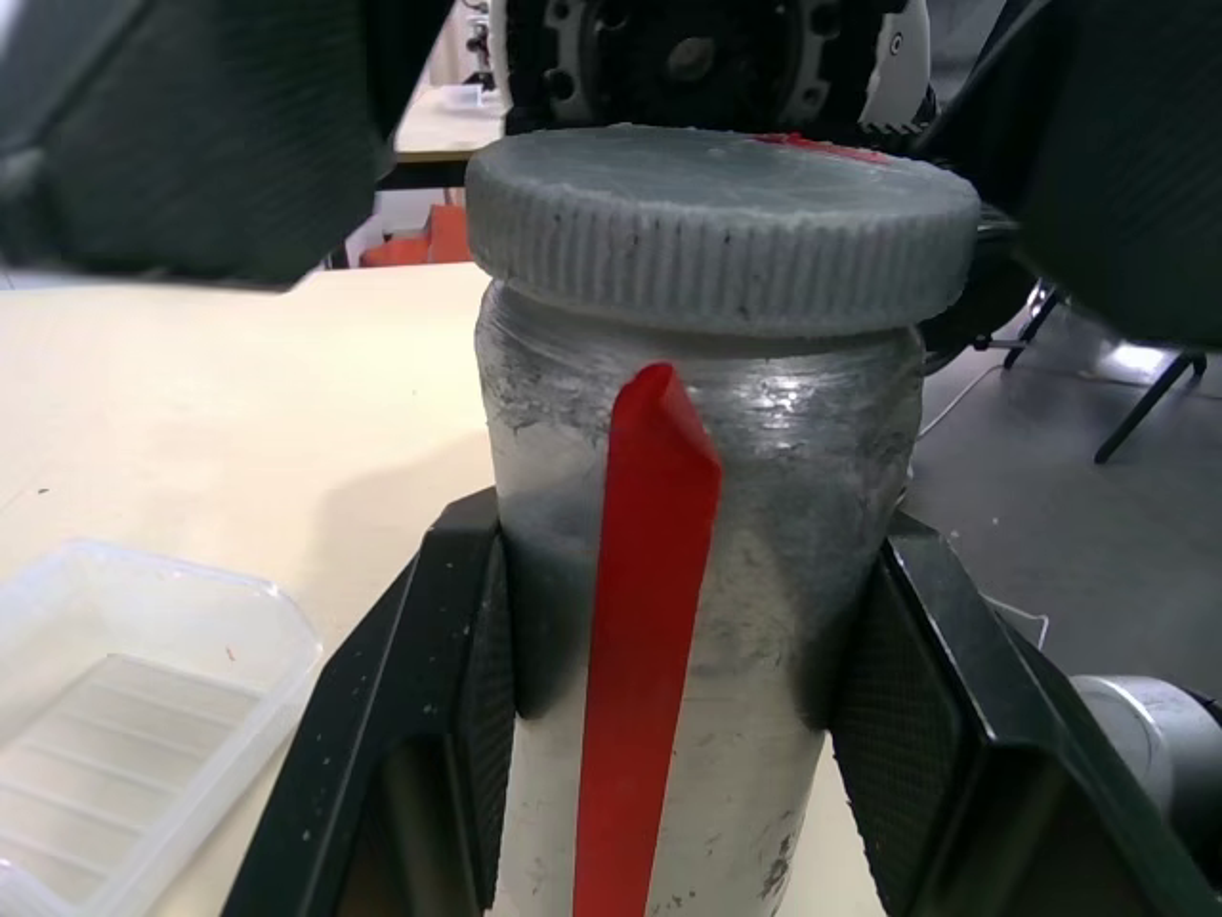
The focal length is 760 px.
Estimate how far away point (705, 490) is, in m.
0.06
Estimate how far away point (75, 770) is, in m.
0.23
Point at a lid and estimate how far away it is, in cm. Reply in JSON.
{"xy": [663, 228], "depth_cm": 5.6}
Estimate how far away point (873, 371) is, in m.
0.06
